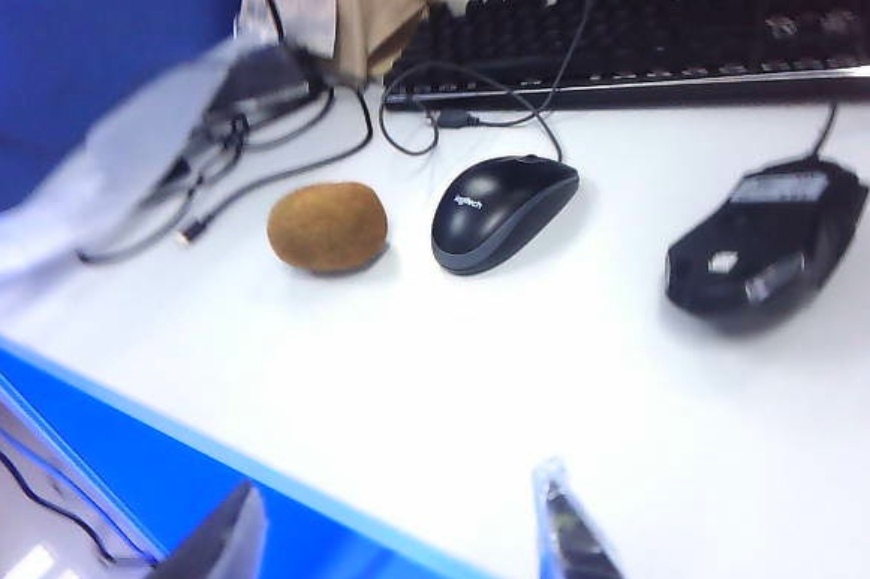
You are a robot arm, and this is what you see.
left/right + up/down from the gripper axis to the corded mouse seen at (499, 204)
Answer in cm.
right by 2.4 centimetres, down by 11.1 centimetres
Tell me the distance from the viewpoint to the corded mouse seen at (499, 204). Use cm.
38.7 centimetres
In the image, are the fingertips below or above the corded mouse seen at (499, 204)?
below
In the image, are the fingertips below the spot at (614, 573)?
no
